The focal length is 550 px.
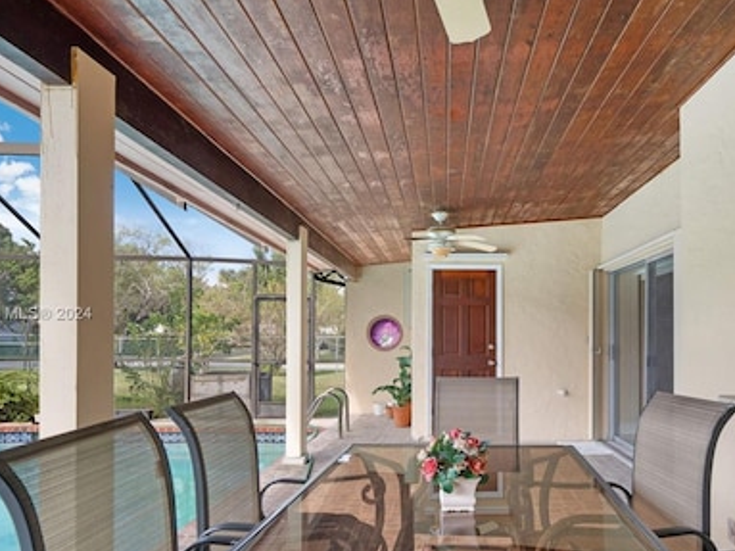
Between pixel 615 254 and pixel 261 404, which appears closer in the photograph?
pixel 615 254

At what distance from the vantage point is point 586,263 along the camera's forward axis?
20.1ft

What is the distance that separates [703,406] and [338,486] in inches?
55.6

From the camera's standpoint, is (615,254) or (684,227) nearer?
(684,227)

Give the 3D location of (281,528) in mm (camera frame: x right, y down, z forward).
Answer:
(-253, 773, 1698)

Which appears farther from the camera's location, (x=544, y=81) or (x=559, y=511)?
(x=544, y=81)

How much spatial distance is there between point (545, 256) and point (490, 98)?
145 inches

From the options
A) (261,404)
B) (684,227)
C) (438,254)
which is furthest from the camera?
(261,404)

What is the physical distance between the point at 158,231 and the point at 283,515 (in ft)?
25.2

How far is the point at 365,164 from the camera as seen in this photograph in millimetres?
4054

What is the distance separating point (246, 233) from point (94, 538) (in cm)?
547

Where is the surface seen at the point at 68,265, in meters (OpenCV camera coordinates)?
(-1.10, -0.02, 2.33)

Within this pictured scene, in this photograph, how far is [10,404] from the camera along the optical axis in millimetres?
7731

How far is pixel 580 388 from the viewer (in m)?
5.97

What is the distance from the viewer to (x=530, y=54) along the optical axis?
2424 mm

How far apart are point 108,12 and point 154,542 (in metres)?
1.83

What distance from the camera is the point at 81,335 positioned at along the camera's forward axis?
2328mm

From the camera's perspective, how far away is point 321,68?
2620 mm

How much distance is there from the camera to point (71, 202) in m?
2.34

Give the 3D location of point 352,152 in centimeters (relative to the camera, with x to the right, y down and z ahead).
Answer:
(-7, -80, 381)

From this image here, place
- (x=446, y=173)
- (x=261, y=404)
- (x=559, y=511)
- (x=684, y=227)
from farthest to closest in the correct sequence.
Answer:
(x=261, y=404)
(x=446, y=173)
(x=684, y=227)
(x=559, y=511)

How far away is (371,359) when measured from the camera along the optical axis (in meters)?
9.50

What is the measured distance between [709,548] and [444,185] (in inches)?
137
